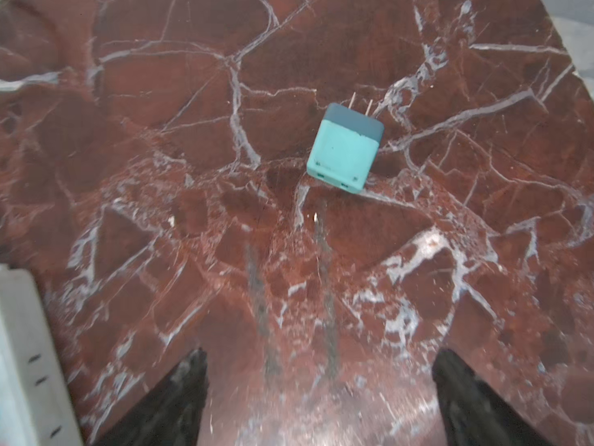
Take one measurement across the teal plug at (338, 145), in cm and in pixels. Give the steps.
True size ≈ 4.0 cm
Opposite edges: (316, 137), (373, 159)
Apparent size = √((373 − 316)² + (159 − 137)²) = 61 px
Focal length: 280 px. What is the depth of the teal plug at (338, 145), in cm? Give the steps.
Distance = focal length × true size ÷ apparent size = 280 × 4.0 ÷ 61 = 18.4 cm
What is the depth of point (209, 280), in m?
0.193
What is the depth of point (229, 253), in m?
0.196
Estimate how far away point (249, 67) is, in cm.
21.3
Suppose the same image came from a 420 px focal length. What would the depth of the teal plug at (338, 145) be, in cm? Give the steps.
Distance = focal length × true size ÷ apparent size = 420 × 4.0 ÷ 61 = 27.5 cm
